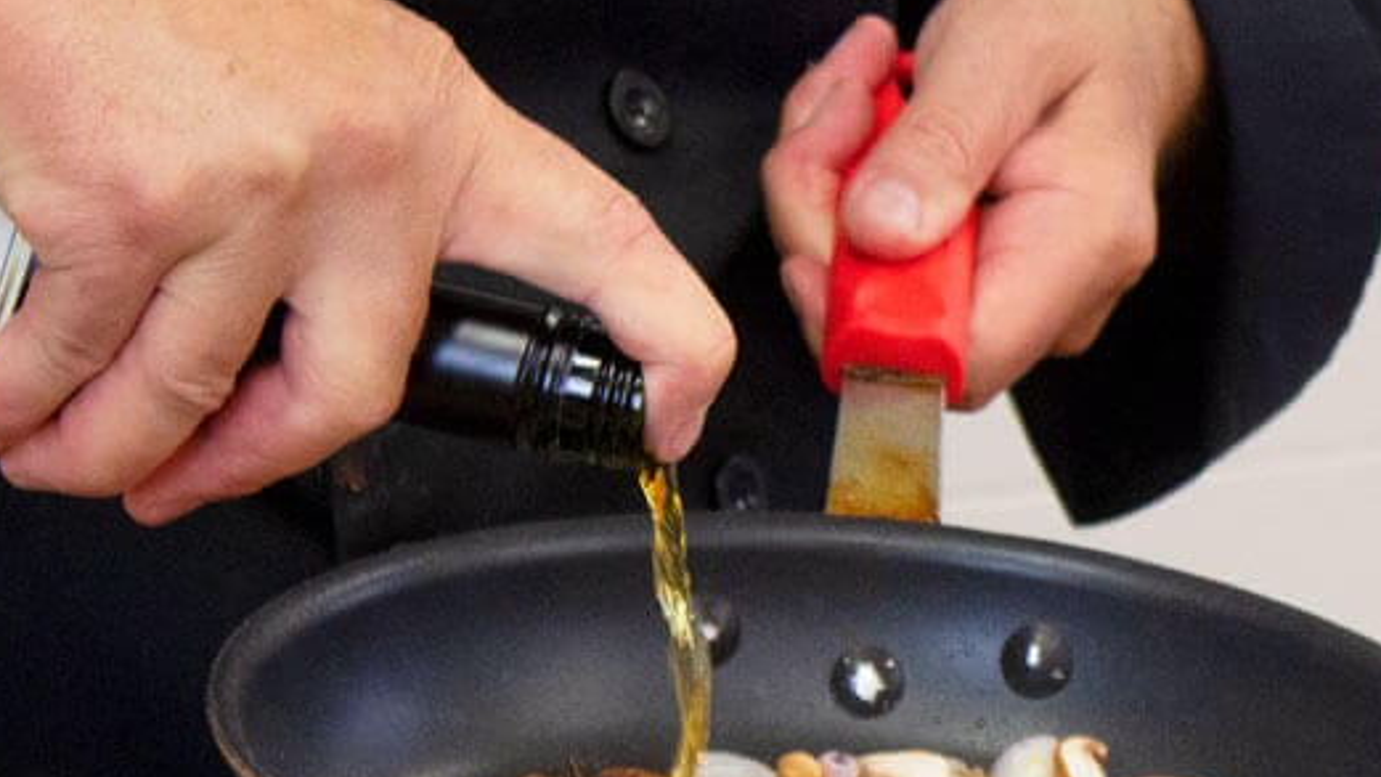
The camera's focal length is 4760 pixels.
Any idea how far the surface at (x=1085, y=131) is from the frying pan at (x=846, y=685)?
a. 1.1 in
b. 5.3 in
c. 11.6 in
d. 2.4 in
b
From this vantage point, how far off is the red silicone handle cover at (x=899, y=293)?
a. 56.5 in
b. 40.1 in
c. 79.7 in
b
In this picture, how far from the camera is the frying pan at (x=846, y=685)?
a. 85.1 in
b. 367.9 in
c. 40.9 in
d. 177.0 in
c
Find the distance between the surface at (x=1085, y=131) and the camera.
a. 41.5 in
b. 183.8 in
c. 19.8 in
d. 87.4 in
a
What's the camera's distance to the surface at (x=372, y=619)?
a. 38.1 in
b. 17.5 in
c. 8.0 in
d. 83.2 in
a
